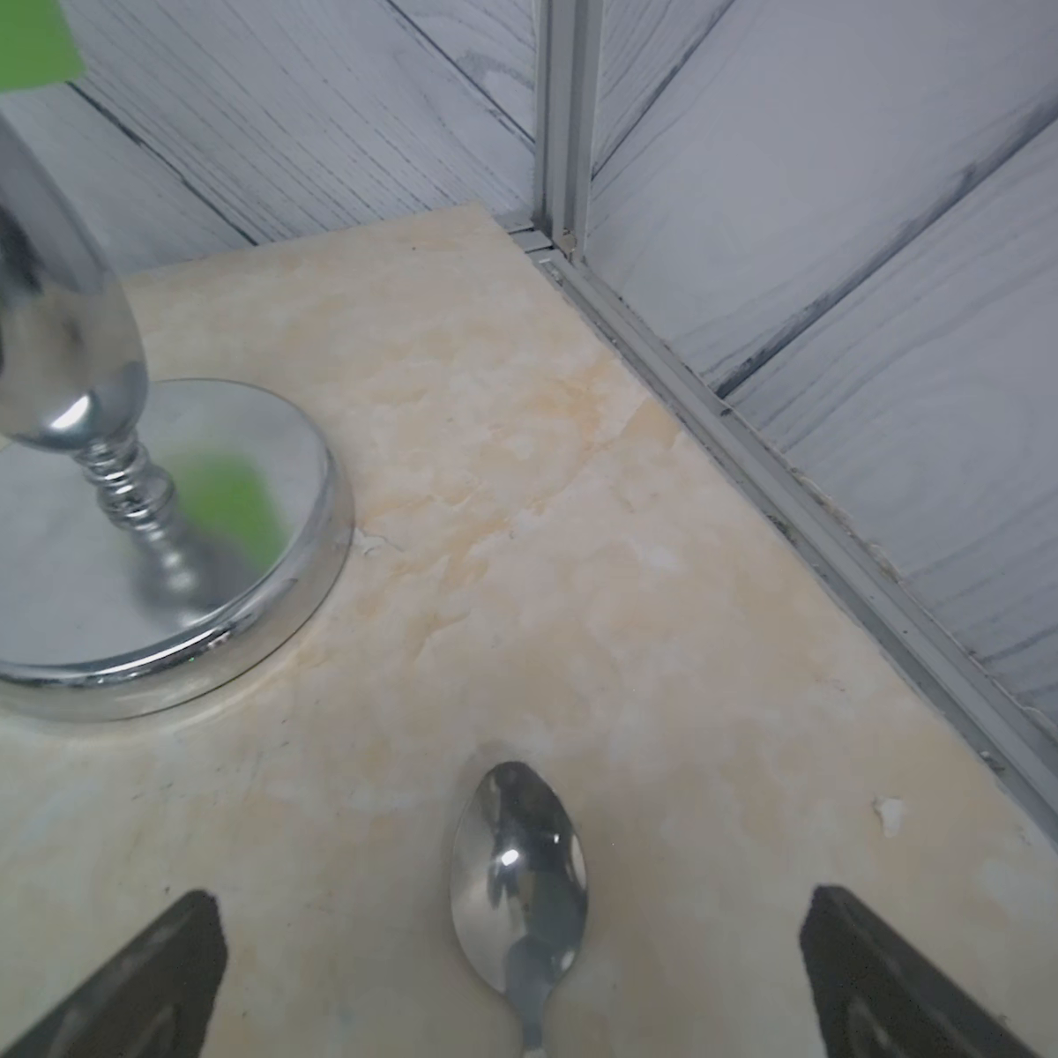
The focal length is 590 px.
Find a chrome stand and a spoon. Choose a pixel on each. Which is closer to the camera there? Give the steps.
Chrome stand: at (118, 586), depth: about 19.4 cm
Spoon: at (518, 879), depth: about 14.9 cm
Comparison: 14.9 < 19.4
Answer: spoon
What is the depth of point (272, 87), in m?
0.351
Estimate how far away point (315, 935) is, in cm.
15.6
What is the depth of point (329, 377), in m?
0.293
